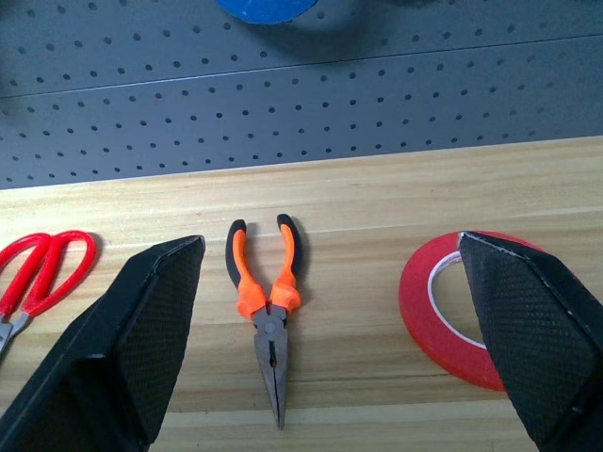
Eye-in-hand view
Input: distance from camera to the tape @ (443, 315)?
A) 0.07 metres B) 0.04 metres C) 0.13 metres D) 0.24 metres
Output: D)
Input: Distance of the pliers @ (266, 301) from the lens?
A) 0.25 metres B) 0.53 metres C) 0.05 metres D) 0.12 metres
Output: A)
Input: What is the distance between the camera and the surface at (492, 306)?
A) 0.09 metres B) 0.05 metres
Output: A)
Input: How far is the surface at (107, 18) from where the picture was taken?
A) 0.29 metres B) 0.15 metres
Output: A)
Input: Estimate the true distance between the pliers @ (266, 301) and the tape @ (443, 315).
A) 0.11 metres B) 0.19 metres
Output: A)
